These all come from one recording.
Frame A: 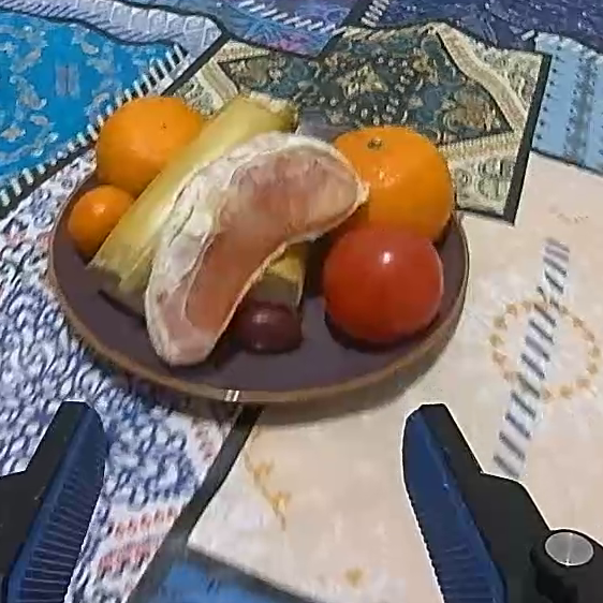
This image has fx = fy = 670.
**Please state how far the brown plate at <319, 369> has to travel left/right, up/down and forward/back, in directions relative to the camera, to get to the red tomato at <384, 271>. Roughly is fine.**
right by 2 cm, up by 4 cm, back by 1 cm

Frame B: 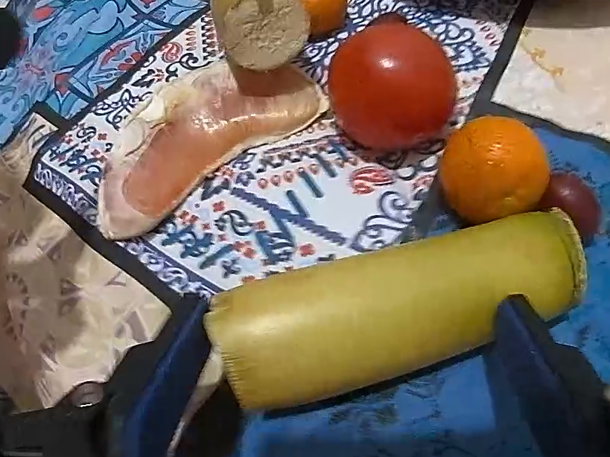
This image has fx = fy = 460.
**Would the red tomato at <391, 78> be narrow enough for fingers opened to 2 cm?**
nope

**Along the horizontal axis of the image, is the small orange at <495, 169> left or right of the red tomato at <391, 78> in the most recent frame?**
right

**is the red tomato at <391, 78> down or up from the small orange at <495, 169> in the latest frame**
up

